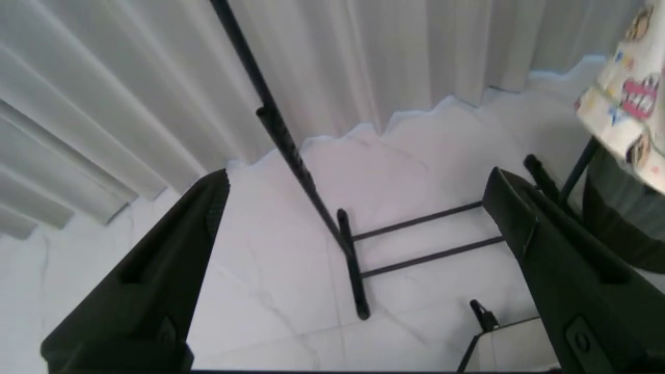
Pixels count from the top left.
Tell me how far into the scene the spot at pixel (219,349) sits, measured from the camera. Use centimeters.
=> 113
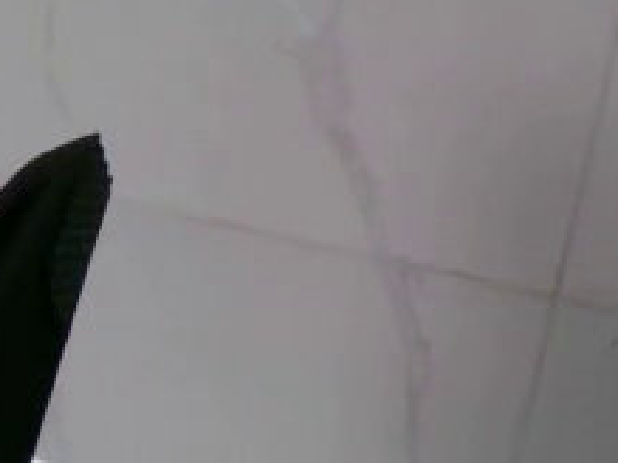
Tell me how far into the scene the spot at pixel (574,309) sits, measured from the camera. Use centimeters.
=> 71
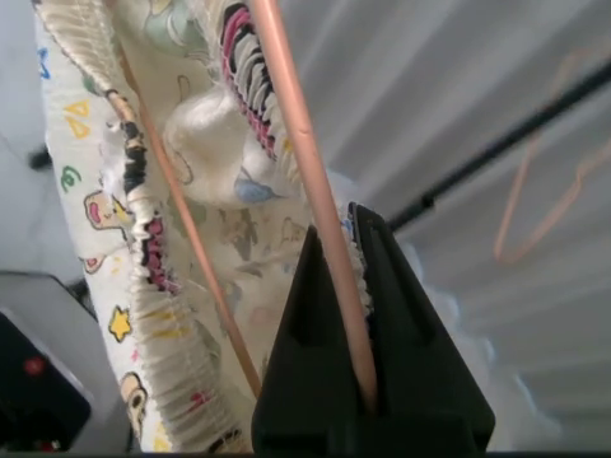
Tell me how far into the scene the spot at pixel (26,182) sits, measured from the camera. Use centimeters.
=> 106
